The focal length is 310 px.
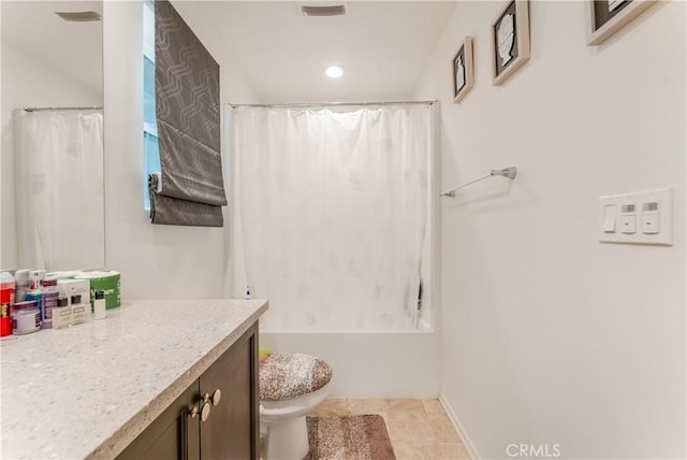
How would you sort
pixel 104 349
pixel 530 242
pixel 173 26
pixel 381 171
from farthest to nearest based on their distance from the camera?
pixel 381 171
pixel 173 26
pixel 530 242
pixel 104 349

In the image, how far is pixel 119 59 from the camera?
3.73 feet

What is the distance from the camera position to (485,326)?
4.67 ft

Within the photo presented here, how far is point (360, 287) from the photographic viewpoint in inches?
82.0

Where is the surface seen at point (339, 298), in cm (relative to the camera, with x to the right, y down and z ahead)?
(-3, 46, 209)

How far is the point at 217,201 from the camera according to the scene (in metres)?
1.75

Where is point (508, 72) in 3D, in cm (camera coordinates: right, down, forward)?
(62, -59, 115)

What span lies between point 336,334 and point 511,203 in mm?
1375

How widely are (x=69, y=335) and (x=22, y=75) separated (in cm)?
67

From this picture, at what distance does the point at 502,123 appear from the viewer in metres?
1.25

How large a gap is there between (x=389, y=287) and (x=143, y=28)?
1836 mm

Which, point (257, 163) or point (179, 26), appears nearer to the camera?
point (179, 26)

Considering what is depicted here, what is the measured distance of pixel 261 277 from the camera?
2.10 m

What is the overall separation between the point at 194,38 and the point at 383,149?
1.22 metres

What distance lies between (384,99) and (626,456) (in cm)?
280

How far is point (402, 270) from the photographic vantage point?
207cm

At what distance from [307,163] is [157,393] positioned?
1757mm

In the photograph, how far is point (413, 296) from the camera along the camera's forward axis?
2.06m

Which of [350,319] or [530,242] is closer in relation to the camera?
[530,242]

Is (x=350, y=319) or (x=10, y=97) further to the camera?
(x=350, y=319)

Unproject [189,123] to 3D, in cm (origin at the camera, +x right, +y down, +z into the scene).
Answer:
(-74, -51, 148)

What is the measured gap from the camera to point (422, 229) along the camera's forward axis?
206cm

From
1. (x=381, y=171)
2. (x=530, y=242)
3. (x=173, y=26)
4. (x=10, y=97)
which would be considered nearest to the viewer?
(x=10, y=97)
